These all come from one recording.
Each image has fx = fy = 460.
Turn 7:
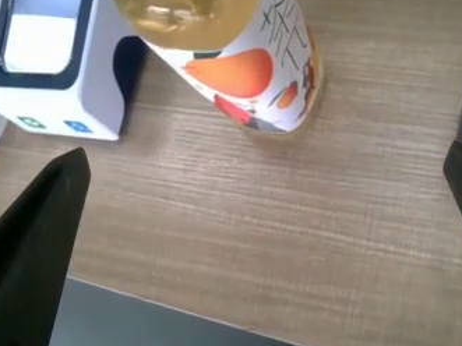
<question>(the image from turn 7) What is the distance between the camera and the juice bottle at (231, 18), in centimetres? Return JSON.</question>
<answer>{"answer_cm": 18}</answer>
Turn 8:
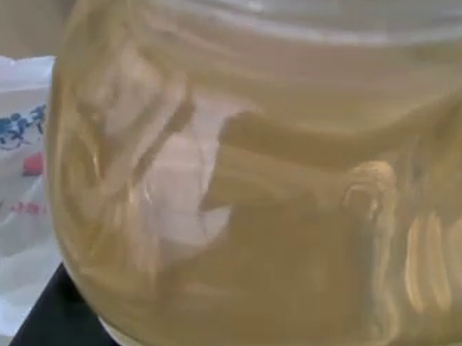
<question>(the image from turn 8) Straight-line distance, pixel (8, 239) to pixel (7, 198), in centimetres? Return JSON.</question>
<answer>{"answer_cm": 4}</answer>
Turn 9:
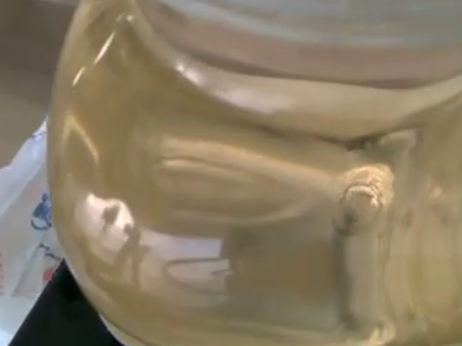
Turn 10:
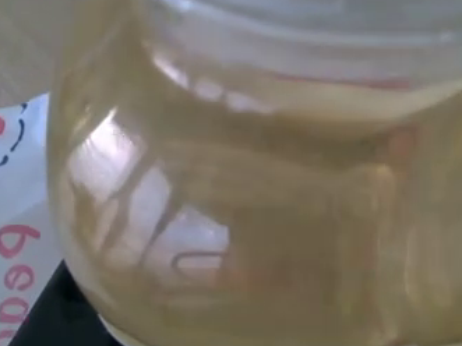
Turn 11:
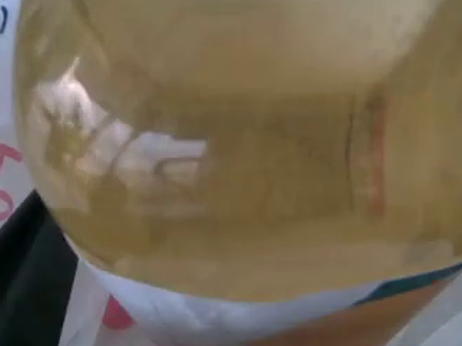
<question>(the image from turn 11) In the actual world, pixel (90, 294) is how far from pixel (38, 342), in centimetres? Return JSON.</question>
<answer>{"answer_cm": 8}</answer>
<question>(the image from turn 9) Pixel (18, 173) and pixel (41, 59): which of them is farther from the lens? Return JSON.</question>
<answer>{"answer": "pixel (41, 59)"}</answer>
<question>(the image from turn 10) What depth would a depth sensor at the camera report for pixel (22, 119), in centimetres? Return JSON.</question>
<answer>{"answer_cm": 17}</answer>
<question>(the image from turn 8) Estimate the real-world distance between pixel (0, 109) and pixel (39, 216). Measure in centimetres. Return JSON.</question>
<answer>{"answer_cm": 10}</answer>
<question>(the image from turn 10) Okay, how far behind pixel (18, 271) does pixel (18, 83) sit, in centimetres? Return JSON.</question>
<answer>{"answer_cm": 16}</answer>
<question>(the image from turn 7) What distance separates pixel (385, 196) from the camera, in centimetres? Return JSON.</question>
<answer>{"answer_cm": 27}</answer>
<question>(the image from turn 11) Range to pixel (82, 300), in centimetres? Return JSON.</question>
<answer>{"answer_cm": 16}</answer>
